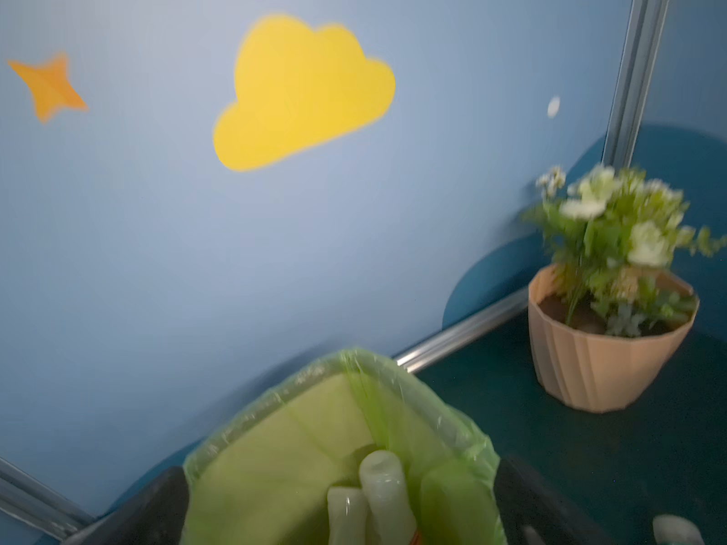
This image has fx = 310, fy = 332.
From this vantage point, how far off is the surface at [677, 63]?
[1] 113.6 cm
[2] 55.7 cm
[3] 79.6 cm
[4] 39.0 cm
[2] 55.7 cm

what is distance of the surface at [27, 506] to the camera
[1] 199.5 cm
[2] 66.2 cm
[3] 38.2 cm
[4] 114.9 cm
[3] 38.2 cm

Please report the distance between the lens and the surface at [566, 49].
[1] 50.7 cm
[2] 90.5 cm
[1] 50.7 cm

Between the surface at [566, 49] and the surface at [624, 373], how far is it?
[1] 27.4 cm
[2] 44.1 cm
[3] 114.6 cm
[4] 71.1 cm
[2] 44.1 cm

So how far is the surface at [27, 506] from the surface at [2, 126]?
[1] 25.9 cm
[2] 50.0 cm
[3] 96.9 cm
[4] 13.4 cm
[2] 50.0 cm

